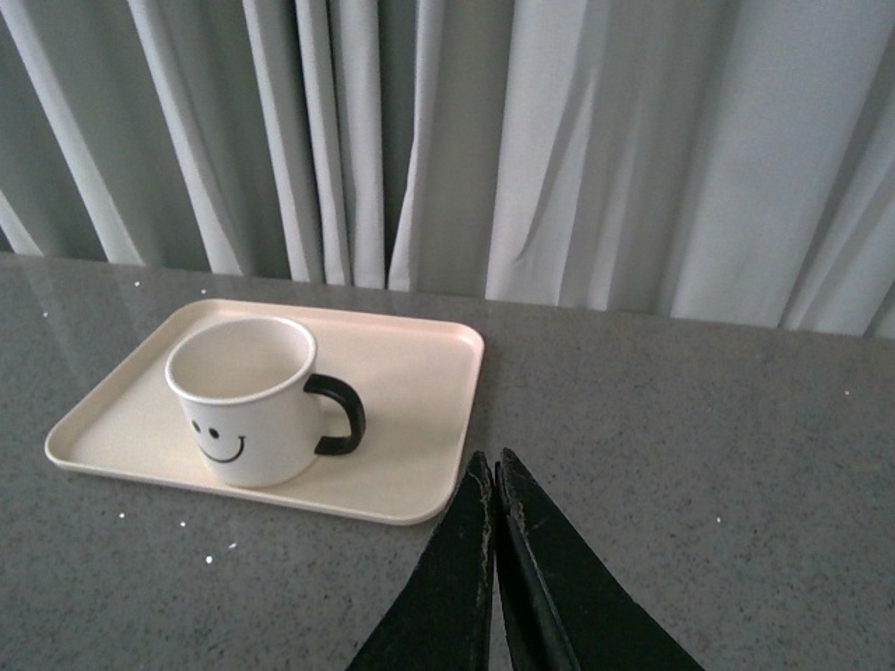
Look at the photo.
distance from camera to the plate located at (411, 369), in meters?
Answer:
0.495
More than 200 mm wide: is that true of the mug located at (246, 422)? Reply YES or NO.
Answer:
NO
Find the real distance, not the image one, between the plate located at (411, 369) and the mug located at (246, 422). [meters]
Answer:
0.181
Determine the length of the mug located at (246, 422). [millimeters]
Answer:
118
